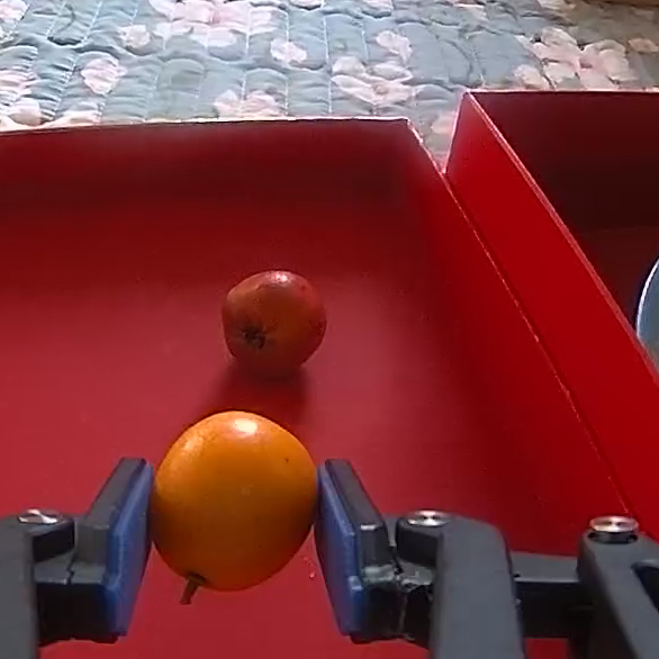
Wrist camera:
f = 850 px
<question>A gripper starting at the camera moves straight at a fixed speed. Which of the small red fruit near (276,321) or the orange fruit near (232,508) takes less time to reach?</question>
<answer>the orange fruit</answer>
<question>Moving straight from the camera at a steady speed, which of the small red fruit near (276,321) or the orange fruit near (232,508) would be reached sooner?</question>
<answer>the orange fruit</answer>
